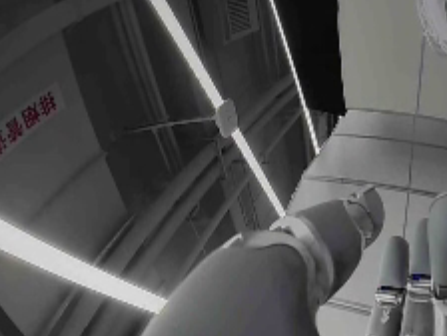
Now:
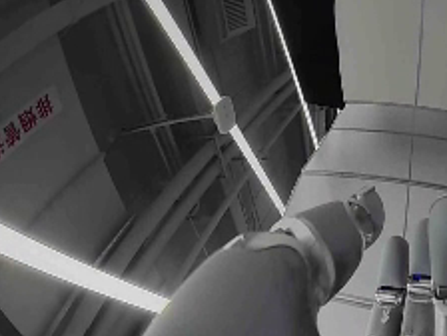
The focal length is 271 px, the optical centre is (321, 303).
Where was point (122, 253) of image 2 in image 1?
[122, 252]
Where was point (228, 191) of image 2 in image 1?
[228, 193]
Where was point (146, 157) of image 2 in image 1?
[147, 156]
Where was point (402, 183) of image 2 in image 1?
[401, 190]
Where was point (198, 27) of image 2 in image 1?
[201, 28]
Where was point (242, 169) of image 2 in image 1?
[242, 171]
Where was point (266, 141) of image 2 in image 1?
[267, 144]
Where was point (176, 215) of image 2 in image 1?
[176, 215]
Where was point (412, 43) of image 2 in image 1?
[414, 52]
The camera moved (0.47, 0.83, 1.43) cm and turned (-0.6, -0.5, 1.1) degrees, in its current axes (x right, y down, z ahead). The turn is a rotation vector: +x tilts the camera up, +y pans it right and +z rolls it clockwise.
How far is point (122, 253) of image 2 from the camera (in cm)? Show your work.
Same point in image 1: (122, 252)
Lens distortion: too large to triangulate
Depth ≈ 185.3 cm
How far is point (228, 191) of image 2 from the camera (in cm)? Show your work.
Same point in image 1: (228, 193)
Lens distortion: too large to triangulate
Depth ≈ 322.4 cm
